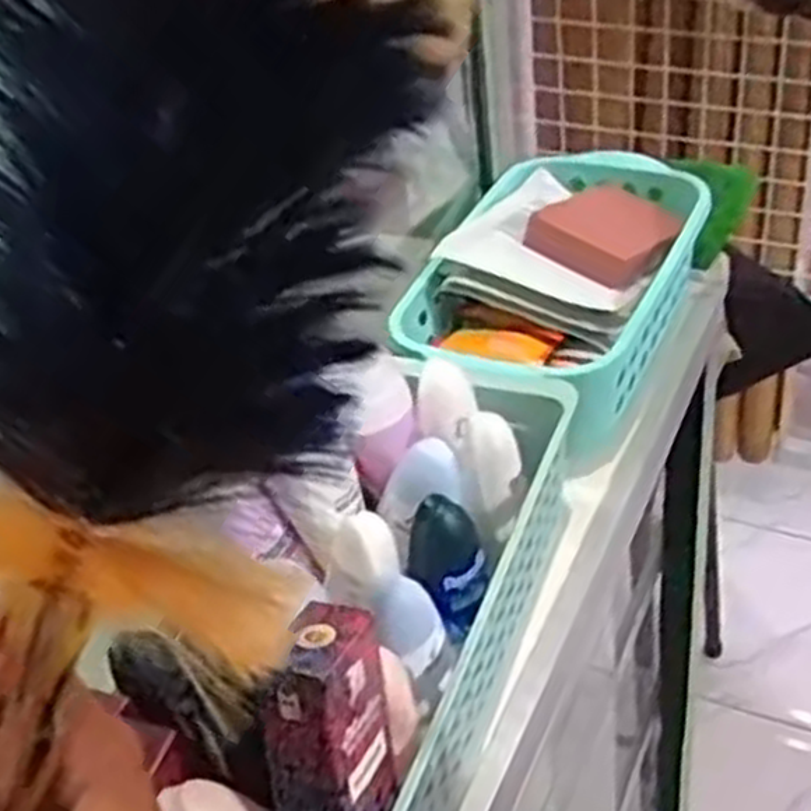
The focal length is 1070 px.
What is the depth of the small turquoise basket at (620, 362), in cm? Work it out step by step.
Edges: (639, 154), (501, 375)
Actual size ≈ 16.5 cm
Size in the image = √((639 − 501)² + (375 − 154)²) = 261 px
Distance = focal length × actual size / size in the image = 1070 × 16.5 / 261 = 67.6 cm
